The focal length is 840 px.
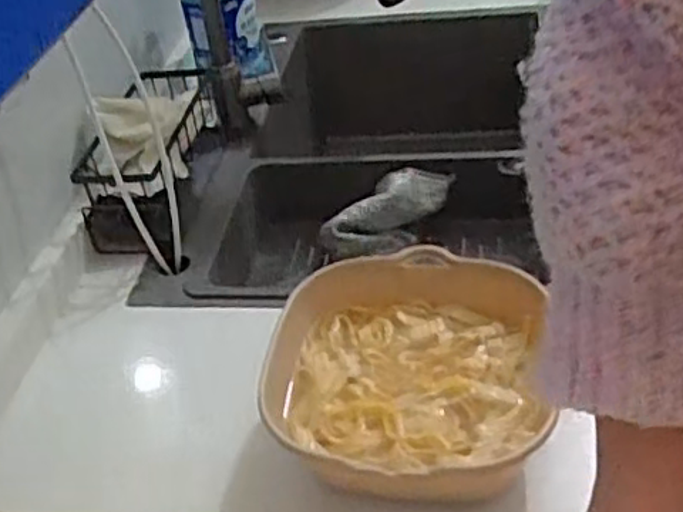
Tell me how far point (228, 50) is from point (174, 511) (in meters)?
0.591

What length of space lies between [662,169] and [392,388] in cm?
38.0

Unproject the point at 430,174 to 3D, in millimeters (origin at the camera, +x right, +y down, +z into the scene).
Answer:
(100, -92, 954)

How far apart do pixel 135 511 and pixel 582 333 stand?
50.0 cm

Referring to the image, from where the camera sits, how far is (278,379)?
694mm

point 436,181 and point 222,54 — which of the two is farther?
point 222,54

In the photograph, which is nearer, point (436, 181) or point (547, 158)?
point (547, 158)

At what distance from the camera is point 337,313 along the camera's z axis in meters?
0.698

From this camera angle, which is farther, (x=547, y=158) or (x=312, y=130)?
(x=312, y=130)

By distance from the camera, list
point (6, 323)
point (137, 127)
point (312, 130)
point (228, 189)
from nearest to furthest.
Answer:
point (6, 323), point (137, 127), point (228, 189), point (312, 130)

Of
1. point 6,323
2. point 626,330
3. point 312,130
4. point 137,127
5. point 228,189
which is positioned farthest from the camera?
point 312,130

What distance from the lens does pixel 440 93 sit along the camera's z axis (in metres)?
1.357

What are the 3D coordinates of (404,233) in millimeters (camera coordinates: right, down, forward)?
(72, -25, 964)

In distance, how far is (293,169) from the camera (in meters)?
0.990

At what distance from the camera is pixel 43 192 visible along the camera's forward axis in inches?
32.06

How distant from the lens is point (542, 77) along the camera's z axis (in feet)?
1.033

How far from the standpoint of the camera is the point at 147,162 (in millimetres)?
865

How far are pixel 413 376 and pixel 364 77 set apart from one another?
757mm

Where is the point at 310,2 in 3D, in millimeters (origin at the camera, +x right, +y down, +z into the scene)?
(-49, -408, 1351)

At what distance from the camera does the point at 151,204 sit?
85.3cm

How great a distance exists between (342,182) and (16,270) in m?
0.402

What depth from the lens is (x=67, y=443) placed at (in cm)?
72.9

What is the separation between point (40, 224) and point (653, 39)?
66.4cm
